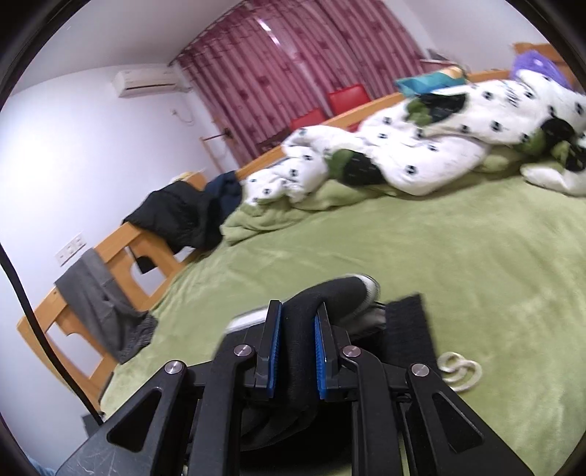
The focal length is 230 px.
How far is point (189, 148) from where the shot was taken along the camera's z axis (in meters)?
2.05

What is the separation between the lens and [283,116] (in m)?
2.08

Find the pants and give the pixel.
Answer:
[330,293]

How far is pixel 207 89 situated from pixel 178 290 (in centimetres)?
244.4

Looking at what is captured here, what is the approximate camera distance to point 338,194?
2.200 feet

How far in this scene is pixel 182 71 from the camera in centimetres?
190.8

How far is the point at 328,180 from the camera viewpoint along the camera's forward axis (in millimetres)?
698

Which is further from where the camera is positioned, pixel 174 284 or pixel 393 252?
pixel 174 284

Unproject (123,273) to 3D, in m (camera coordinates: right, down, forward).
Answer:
(-0.737, 0.101, 0.749)

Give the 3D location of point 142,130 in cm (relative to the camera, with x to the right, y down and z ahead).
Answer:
(-145.8, -112.6, 153.3)

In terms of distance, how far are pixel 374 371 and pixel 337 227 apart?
549 mm

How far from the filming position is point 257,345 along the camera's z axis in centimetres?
8.5

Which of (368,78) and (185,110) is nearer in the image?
(368,78)

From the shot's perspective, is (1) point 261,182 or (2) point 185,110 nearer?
(1) point 261,182

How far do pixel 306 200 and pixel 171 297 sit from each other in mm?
683

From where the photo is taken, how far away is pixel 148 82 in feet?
4.88

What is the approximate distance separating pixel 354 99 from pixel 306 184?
1582mm

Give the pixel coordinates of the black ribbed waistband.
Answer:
[410,322]

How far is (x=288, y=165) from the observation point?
710 millimetres

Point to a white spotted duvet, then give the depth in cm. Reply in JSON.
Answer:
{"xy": [421, 154], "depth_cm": 46.3}
